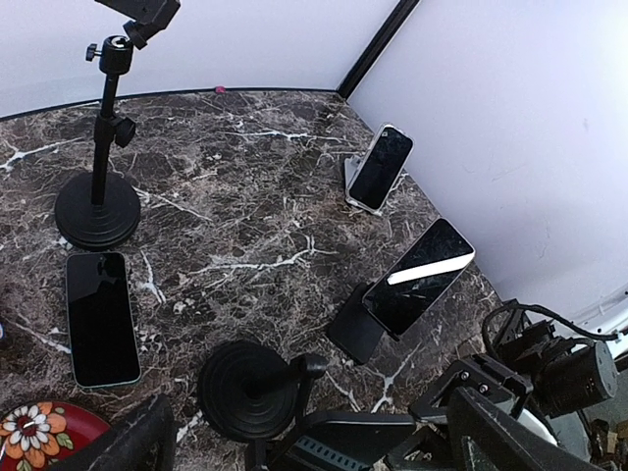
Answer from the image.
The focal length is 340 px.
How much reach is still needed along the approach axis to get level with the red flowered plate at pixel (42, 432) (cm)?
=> ~5.0 cm
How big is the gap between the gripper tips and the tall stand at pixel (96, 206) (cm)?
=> ~36.6 cm
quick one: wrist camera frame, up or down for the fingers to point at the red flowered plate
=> Down
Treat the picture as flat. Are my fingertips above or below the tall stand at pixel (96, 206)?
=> Below
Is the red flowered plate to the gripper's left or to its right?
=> Left
